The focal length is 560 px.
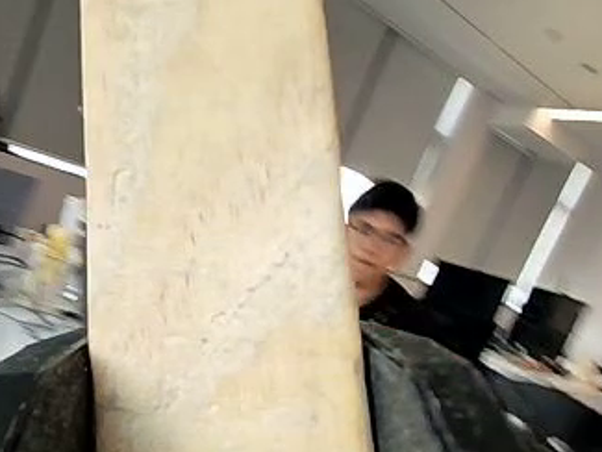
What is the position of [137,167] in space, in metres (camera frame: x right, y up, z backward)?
(-0.024, 0.009, -0.084)

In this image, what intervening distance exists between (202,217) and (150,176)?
0.01 metres

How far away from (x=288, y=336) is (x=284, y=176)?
0.077 ft

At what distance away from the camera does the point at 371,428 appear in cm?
7.9

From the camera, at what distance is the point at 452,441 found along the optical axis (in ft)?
0.20

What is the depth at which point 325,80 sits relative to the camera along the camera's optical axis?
0.295 ft

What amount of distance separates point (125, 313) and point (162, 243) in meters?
0.01

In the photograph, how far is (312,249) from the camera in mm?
83

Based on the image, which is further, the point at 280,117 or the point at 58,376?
the point at 280,117

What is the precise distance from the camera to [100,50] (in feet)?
0.29

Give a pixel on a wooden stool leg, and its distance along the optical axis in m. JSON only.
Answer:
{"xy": [215, 99], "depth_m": 0.087}

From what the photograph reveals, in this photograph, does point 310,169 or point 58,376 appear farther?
point 310,169

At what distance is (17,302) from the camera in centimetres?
111.2

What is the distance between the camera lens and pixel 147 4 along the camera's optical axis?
0.293 ft

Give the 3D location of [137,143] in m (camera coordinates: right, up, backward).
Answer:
(-0.025, 0.012, -0.085)

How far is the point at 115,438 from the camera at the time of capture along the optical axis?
73 mm
